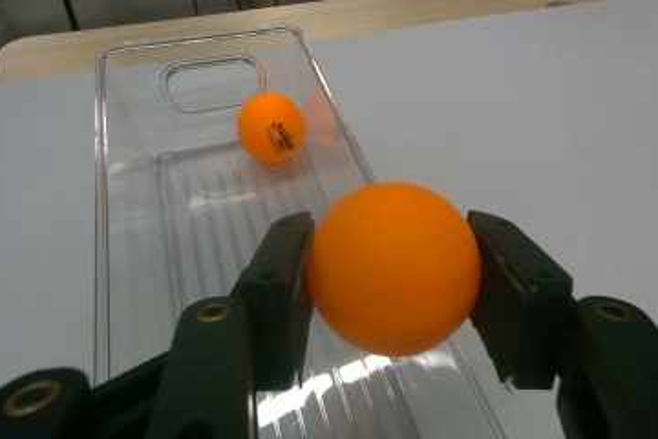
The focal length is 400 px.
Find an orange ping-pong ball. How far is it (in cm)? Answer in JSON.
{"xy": [271, 121], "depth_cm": 21.7}
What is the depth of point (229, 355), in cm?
6.1
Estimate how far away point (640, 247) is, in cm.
23.1
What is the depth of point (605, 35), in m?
0.36
